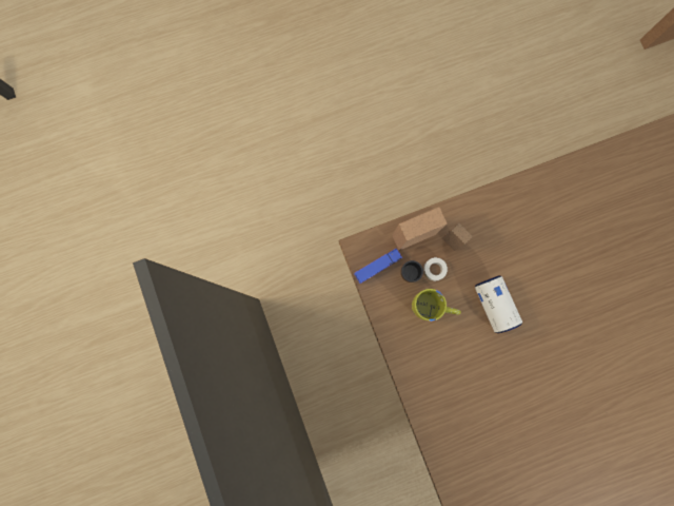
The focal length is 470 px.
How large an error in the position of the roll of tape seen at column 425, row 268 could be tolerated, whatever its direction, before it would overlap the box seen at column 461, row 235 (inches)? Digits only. 1.6
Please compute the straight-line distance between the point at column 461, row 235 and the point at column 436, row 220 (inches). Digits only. 3.0
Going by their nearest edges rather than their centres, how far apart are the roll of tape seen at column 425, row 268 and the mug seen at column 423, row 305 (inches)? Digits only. 1.2
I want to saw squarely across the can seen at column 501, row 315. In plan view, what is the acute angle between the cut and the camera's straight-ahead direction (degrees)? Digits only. 68
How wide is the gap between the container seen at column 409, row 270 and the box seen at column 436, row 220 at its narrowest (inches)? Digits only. 1.4
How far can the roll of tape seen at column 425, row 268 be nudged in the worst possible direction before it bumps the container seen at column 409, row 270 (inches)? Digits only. 0.3
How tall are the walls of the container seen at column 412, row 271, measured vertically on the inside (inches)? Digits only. 1.5
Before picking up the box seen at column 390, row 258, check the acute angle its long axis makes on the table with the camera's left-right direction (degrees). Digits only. 31
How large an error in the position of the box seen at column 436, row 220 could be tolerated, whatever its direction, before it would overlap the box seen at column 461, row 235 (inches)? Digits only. 0.7
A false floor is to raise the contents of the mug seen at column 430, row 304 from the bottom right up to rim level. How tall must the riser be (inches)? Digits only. 2.8
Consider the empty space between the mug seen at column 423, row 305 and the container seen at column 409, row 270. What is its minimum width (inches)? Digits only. 1.0
